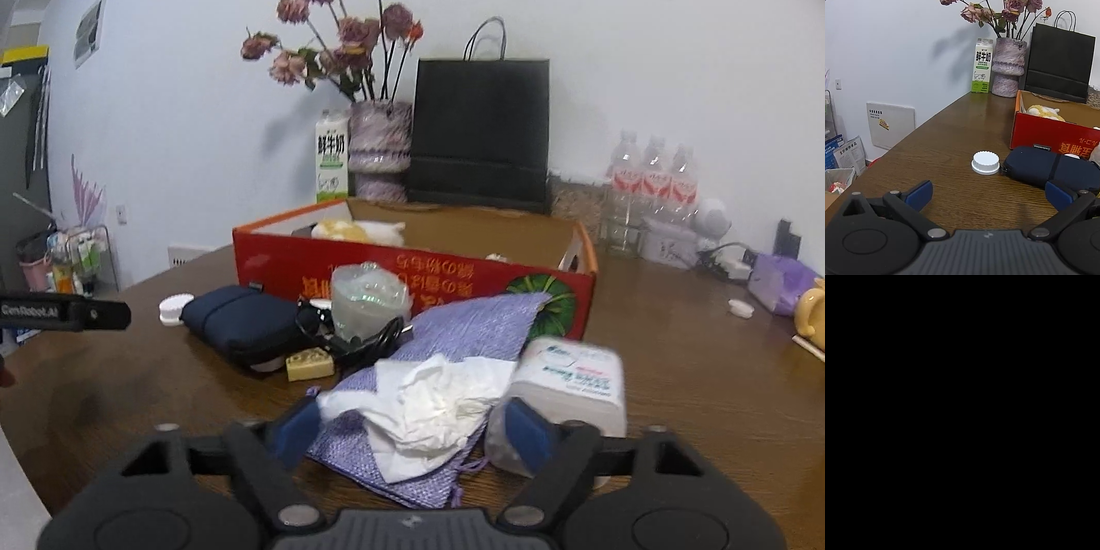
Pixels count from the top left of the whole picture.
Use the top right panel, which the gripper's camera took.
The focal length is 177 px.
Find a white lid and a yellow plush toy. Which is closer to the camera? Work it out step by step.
White lid: pixel (985, 162), depth ≈ 25.3 cm
Yellow plush toy: pixel (1045, 112), depth ≈ 38.2 cm
Comparison: 25.3 < 38.2
Closer: white lid
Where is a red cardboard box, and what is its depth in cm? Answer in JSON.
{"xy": [1073, 140], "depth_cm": 28.7}
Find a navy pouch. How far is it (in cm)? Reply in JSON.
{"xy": [1052, 168], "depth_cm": 22.2}
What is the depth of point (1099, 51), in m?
0.644
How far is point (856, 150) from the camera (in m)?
1.134
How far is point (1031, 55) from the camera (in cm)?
63.6
